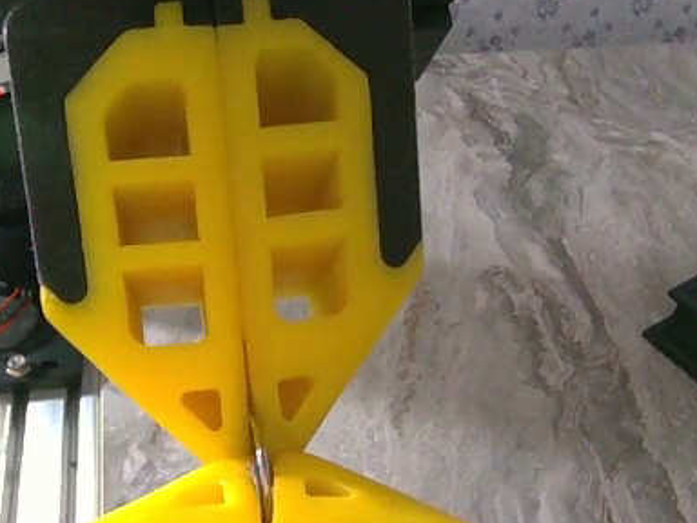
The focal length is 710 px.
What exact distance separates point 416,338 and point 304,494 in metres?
0.385

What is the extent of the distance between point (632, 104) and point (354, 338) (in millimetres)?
679

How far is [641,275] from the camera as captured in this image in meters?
0.530

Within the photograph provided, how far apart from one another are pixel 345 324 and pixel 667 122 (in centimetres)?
66.8

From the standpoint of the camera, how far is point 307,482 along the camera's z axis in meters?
0.084

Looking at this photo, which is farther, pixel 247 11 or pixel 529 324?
pixel 529 324

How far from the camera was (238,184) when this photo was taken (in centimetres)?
8.9

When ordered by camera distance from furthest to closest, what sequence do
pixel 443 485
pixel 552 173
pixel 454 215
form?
pixel 552 173, pixel 454 215, pixel 443 485

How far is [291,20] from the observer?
3.49 inches

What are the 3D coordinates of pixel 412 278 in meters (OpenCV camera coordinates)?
(0.008, 0.002, 0.097)

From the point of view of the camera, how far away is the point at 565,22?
0.817 meters

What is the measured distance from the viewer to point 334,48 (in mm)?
91

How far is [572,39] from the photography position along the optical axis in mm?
836

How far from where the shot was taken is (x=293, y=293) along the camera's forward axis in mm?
102

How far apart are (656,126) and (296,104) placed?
0.652 meters

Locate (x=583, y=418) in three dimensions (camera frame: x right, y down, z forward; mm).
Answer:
(135, 91, 437)

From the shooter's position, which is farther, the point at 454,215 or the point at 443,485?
the point at 454,215

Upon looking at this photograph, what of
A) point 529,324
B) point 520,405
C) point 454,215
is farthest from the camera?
point 454,215

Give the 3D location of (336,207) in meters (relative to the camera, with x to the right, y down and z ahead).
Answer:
(-0.002, -0.007, 0.094)

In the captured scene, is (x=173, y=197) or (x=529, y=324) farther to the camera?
(x=529, y=324)

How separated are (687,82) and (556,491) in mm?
506

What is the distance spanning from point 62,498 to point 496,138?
45.3 cm

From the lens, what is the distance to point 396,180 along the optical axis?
95 millimetres
